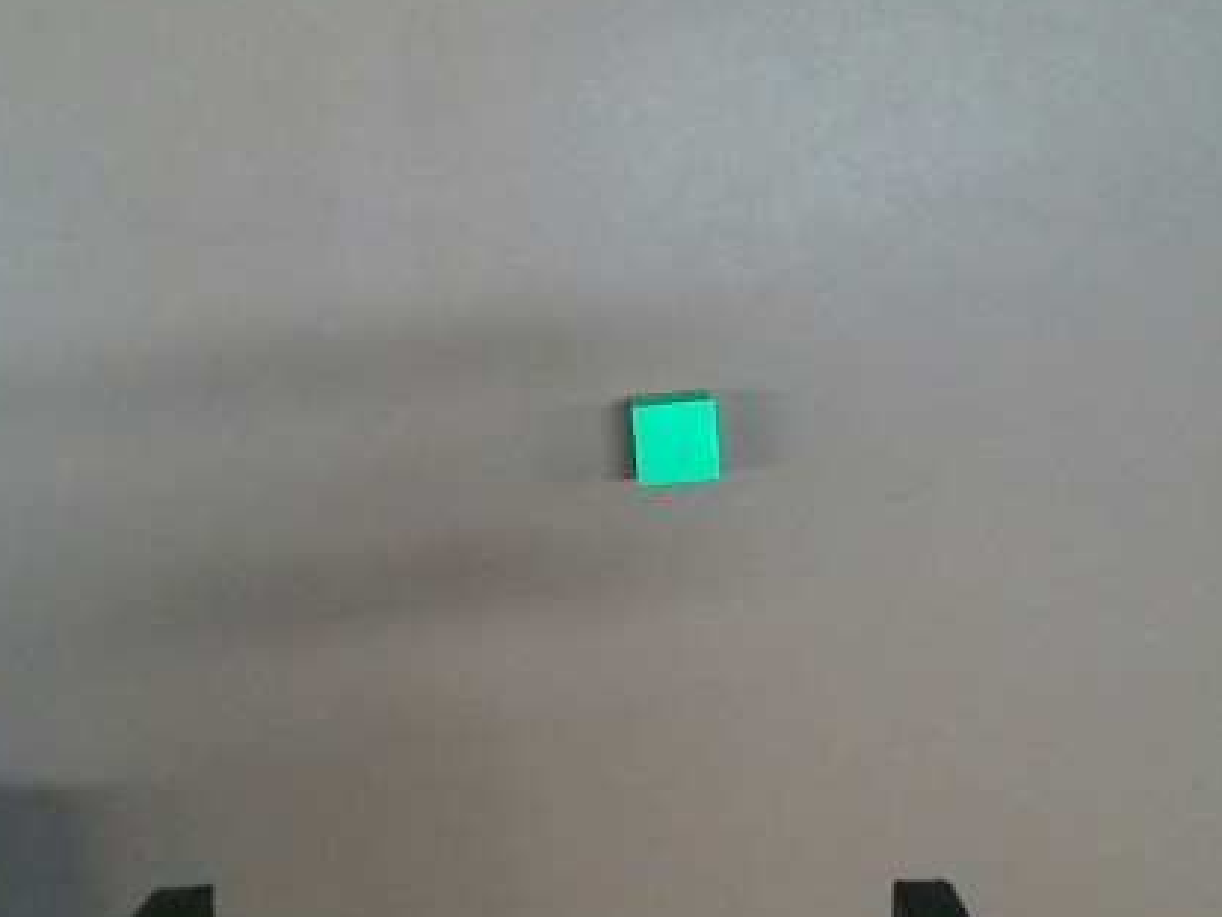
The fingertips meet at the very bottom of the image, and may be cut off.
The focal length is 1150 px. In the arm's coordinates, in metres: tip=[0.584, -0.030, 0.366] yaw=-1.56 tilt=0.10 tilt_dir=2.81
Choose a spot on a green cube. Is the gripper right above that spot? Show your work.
Green cube: at (673, 424)
Going straight down, the gripper lands at: (626, 448)
Error right in the picture ≈ 0.021 m
Error up in the picture ≈ 0.015 m
Picture right, in the arm's axes = (cos(yaw), sin(yaw)) = (cos(-1.56), sin(-1.56)) = (0.011, -1.000)
Picture up, in the arm's axes = (-sin(yaw), cos(yaw)) = (1.000, 0.011)
Move = error right × picture right + error up × picture up = 0.021 × (0.011, -1.000) + 0.015 × (1.000, 0.011) = (0.015, -0.021) m
Goal = tip + move = (0.584, -0.030) + (0.015, -0.021) = (0.599, -0.051) m
Length of the move = √(0.015² + (-0.021)²) = 0.026 m
Lined up (within 0.02 m)? 0.026 ≥ 0.02, so no
